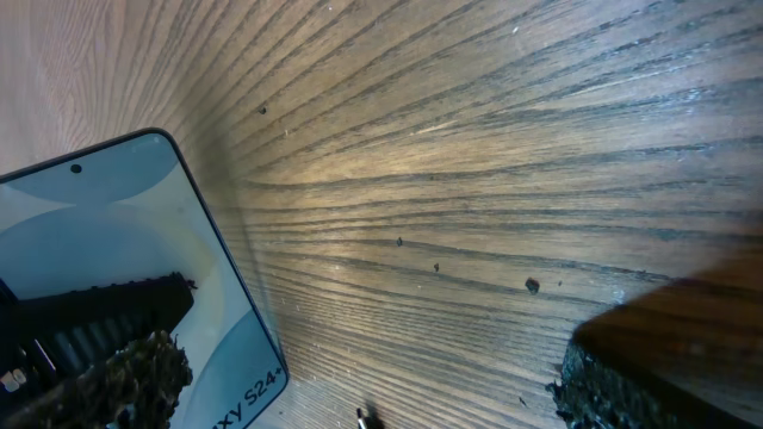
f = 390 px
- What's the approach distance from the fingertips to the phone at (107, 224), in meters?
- 0.06 m.
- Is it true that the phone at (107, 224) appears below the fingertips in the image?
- No.
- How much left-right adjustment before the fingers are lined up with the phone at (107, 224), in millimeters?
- Left 107 mm.
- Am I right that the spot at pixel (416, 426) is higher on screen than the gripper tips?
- No.
